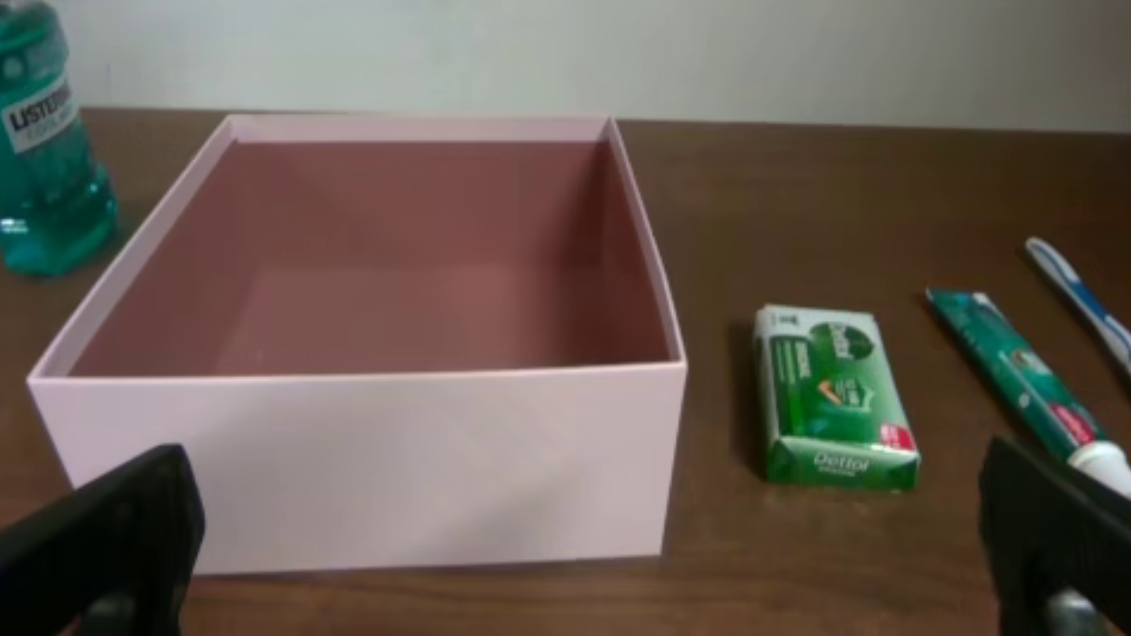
Question: Is the green packet under 2cm across?
Answer: no

Question: Relative to the toothpaste tube at <1013, 365>, how far left/right, up/down and forward/back is the green packet at <839, 425>, using the camera's directions?
Answer: left: 9.7cm / down: 1.3cm / back: 4.8cm

